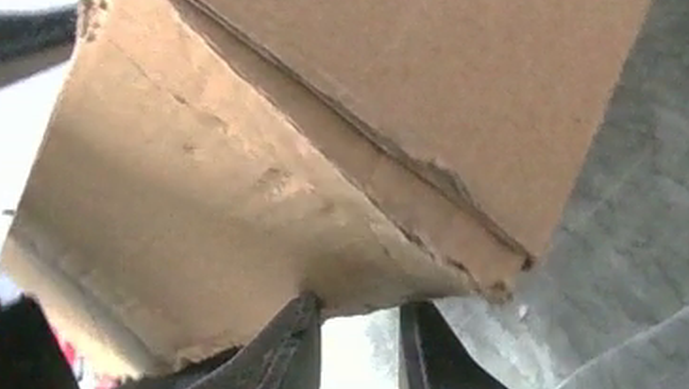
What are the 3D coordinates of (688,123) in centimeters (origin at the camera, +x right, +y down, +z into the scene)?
(8.8, -1.8, 20.3)

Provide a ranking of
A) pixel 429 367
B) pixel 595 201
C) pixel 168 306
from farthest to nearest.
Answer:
pixel 595 201 > pixel 168 306 > pixel 429 367

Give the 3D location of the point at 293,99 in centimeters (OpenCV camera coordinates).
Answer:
(-0.6, -1.2, 10.8)

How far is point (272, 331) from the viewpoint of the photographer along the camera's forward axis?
0.397 ft

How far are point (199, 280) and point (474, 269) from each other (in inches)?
3.38

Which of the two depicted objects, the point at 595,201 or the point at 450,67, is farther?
the point at 595,201

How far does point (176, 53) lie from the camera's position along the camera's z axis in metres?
0.114

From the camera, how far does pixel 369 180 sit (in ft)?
0.357

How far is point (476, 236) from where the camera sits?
11.0 cm

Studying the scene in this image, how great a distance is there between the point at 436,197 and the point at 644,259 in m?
0.128

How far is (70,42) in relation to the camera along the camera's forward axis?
20.3cm

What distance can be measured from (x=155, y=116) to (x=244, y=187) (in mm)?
18

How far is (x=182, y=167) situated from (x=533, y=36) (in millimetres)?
64

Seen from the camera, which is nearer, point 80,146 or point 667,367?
point 80,146

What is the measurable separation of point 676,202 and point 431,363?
0.423 ft

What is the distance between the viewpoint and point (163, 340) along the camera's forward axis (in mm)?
225

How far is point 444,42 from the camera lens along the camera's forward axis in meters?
0.110

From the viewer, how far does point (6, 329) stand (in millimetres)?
225

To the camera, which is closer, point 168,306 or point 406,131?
point 406,131

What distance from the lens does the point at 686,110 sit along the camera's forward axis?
204 mm

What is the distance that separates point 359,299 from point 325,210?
0.025 metres

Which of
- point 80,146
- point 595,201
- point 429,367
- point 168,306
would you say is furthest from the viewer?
point 595,201

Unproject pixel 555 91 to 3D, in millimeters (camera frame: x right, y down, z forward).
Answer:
(30, -14, 113)
